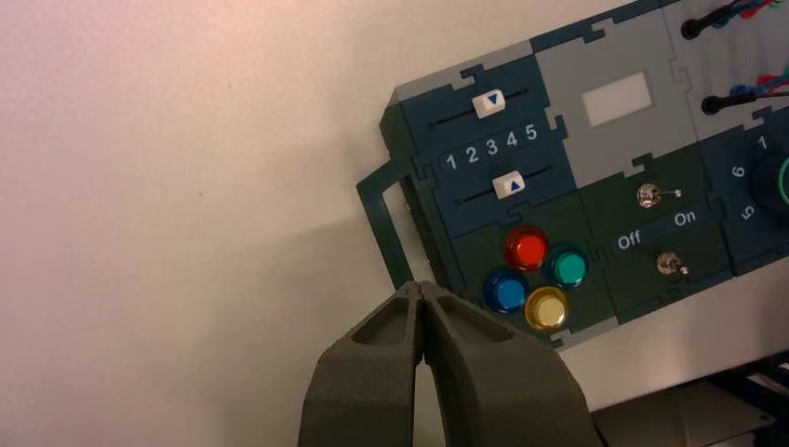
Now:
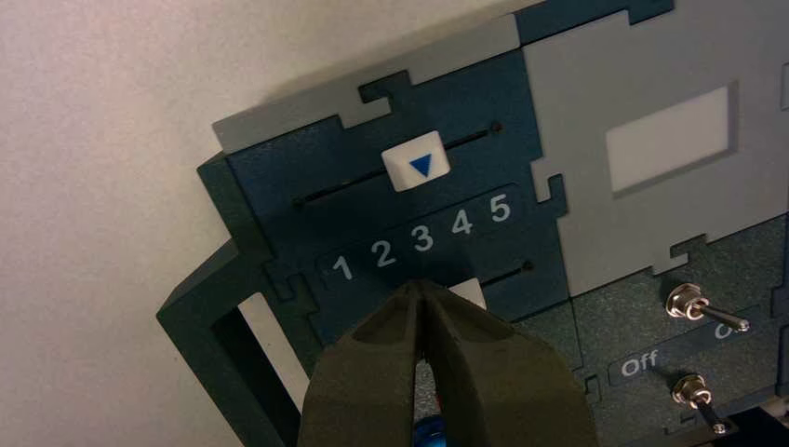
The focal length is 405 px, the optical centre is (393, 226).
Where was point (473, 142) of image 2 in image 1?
[514, 96]
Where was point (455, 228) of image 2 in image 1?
[508, 142]
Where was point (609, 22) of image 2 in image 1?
[575, 42]
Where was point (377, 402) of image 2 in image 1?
on the gripper
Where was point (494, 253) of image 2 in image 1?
[530, 158]
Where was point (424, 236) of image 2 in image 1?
[493, 145]
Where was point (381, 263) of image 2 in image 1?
[471, 160]
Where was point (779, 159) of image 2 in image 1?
[683, 110]
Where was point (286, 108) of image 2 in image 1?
[428, 80]
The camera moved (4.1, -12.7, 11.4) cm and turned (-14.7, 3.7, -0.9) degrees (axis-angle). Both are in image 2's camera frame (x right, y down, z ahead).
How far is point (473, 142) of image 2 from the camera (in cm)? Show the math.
In image 1: (514, 96)
Lens distortion: small
With the camera's turn undone = (514, 96) rotated by (14.7, -3.7, 0.9) degrees = (502, -26)
Shift in y = -26 - 142 = -168 px
Pixels from centre = -26 - 226 = -252 px
Depth = (focal length * move down - pixels from centre * move ahead) / shift = (405 * (-12.7) - (-252) * 11.4) / (-168) = (-5143.5 - (-2872.8)) / (-168) = -2270.7 / (-168) = 13.5 cm
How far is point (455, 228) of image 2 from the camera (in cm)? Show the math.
In image 1: (508, 142)
Lens distortion: small
With the camera's turn undone = (508, 142) rotated by (14.7, -3.7, 0.9) degrees = (491, 29)
Shift in y = 29 - 228 = -199 px
Pixels from centre = 29 - 226 = -197 px
Depth = (focal length * move down - pixels from centre * move ahead) / shift = (405 * (-12.7) - (-197) * 11.4) / (-199) = (-5143.5 - (-2245.8)) / (-199) = -2897.7 / (-199) = 14.6 cm
